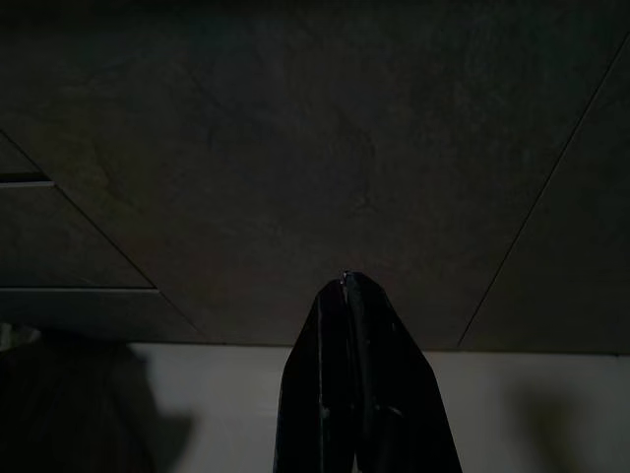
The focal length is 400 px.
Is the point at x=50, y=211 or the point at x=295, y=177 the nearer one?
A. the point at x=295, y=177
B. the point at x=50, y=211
A.
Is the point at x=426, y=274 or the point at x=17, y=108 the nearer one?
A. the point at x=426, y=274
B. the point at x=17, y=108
B.
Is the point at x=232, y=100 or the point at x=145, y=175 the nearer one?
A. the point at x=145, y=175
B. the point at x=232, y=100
B.
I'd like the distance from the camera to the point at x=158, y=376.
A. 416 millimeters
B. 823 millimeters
B.
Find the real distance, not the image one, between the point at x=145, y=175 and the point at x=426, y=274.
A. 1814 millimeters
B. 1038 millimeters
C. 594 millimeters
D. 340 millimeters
D.
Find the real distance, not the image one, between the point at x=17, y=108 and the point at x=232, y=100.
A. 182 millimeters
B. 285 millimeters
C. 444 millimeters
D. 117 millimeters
A.
